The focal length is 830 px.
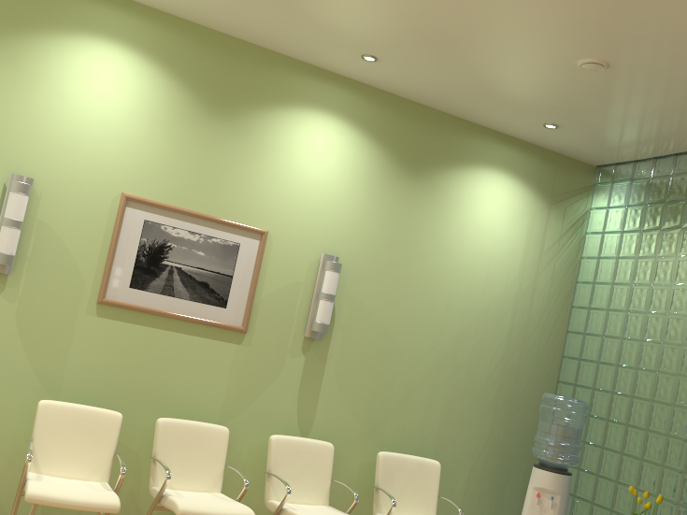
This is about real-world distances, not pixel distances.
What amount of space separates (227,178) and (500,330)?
244cm

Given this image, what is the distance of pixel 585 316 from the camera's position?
21.4 ft

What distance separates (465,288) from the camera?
20.4ft

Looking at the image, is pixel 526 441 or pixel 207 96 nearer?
pixel 207 96

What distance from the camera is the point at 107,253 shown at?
5.01 meters

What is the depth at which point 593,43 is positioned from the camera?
4425 millimetres

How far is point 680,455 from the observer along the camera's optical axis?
536 centimetres

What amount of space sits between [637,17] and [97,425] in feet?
11.8

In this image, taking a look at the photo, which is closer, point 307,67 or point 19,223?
point 19,223

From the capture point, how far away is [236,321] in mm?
5400

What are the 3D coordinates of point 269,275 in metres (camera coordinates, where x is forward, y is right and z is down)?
(5.50, -0.49, 0.12)

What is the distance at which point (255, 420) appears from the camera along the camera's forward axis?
547cm

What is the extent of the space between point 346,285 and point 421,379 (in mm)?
927

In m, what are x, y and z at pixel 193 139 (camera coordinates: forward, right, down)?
(5.26, -0.96, -0.75)

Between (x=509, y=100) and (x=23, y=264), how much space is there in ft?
10.7

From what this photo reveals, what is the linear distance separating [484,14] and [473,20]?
0.10m

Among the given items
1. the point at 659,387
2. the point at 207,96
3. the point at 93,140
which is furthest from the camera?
the point at 659,387

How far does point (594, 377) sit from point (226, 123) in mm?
3290

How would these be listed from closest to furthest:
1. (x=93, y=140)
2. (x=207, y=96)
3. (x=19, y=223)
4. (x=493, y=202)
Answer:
1. (x=19, y=223)
2. (x=93, y=140)
3. (x=207, y=96)
4. (x=493, y=202)

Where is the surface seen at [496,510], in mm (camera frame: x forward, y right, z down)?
(6375, 1165, 1932)

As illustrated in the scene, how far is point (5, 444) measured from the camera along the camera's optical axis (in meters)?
4.74

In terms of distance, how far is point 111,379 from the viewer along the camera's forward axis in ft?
16.5

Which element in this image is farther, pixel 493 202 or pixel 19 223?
pixel 493 202
